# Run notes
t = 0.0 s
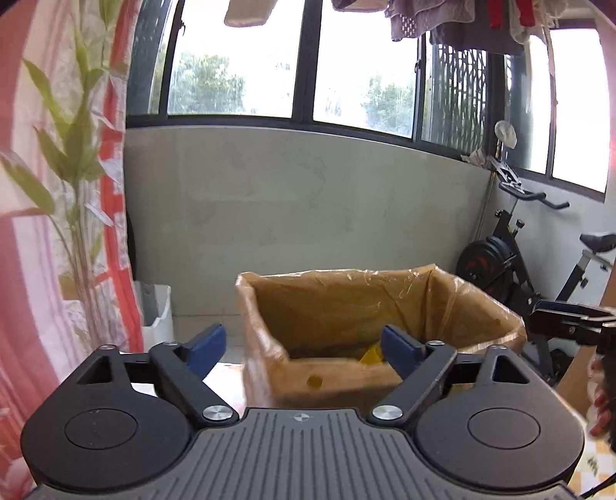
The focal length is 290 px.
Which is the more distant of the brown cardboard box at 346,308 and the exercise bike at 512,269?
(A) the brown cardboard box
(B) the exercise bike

B

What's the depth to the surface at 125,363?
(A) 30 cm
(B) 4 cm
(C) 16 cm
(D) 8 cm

D

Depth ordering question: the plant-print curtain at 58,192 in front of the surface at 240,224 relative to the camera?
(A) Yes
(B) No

A

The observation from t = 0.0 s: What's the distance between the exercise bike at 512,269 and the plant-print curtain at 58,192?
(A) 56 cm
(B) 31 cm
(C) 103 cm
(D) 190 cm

D

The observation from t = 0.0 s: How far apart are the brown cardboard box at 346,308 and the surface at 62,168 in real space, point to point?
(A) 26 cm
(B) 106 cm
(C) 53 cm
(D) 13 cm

C

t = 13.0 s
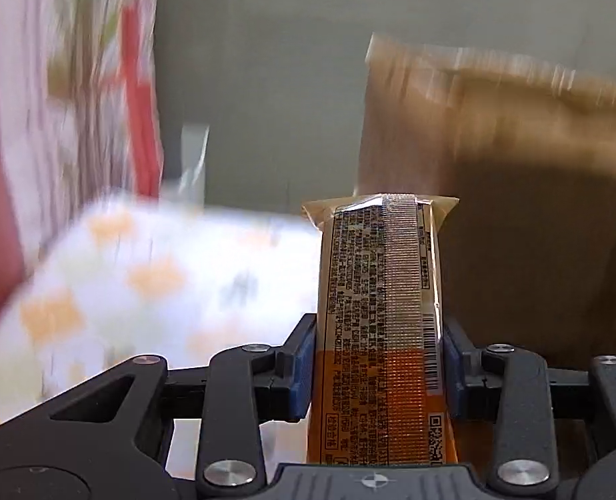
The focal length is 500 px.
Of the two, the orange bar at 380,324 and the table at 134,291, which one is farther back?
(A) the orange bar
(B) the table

B

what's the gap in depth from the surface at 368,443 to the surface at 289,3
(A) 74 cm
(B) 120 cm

B

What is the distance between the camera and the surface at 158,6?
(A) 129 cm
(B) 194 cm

A

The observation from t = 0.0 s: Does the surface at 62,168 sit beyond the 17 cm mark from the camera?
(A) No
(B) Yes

B

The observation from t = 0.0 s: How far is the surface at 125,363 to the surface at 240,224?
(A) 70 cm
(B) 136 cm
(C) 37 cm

B

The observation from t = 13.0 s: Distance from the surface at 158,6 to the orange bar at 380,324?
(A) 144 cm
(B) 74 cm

A

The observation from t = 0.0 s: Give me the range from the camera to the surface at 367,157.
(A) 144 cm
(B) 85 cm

A

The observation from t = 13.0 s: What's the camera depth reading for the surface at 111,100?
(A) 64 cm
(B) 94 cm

A

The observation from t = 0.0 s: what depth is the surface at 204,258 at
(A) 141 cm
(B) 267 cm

A

